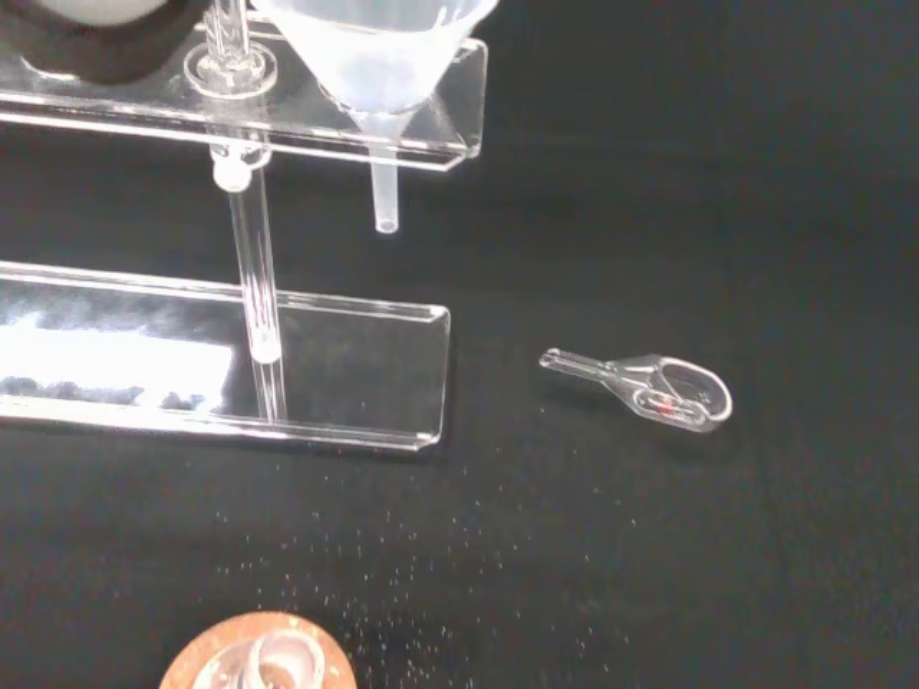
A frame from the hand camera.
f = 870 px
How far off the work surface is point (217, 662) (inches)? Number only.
1.6

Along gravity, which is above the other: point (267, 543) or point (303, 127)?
point (303, 127)

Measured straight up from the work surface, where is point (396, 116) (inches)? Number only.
7.3

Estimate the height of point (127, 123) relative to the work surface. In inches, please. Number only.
7.1

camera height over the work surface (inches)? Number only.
15.5

